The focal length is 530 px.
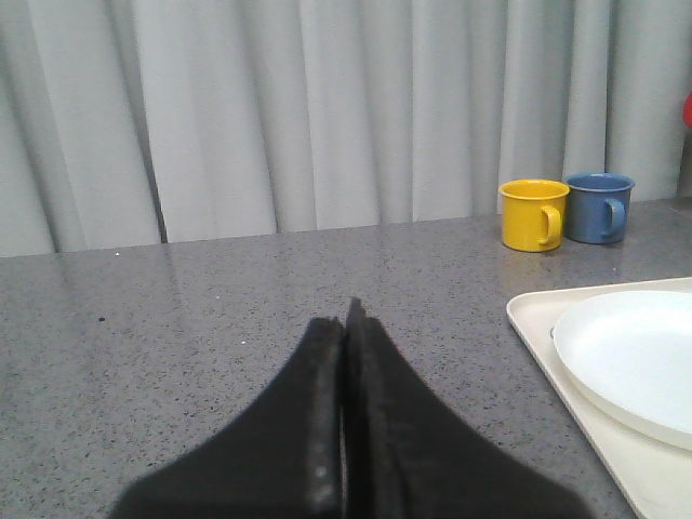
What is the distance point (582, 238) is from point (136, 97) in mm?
588

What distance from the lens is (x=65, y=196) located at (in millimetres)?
735

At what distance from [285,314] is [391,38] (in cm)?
38.5

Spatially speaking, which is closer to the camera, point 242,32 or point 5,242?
point 242,32

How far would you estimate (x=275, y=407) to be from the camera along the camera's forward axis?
0.262ft

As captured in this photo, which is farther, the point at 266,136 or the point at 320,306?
the point at 266,136

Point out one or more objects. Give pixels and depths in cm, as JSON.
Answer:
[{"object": "tray", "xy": [537, 316], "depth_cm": 48.6}]

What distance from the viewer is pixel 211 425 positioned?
384 mm

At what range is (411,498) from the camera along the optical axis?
59 mm

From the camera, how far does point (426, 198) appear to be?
750 millimetres

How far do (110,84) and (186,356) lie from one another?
38.9 centimetres

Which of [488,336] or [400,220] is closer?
[488,336]

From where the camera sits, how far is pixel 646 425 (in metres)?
0.330

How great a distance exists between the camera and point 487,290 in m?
0.547

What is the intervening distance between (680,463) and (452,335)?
0.629 feet

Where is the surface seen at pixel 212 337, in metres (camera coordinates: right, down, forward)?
(-0.126, 0.096, 0.497)

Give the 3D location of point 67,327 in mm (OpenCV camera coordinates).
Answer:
(-282, 92, 539)

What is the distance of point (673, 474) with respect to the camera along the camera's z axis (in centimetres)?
30.9
